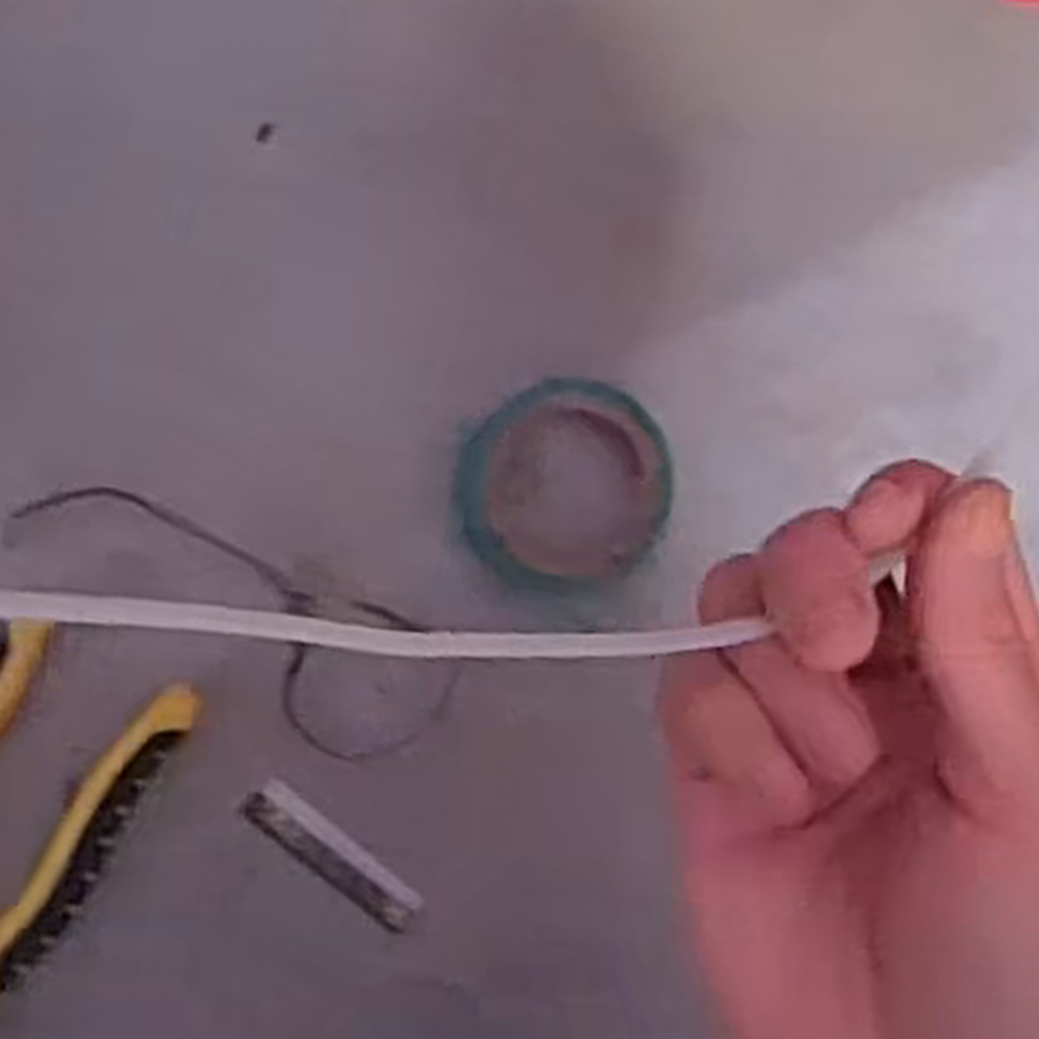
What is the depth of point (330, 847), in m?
0.446
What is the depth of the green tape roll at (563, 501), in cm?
45.2
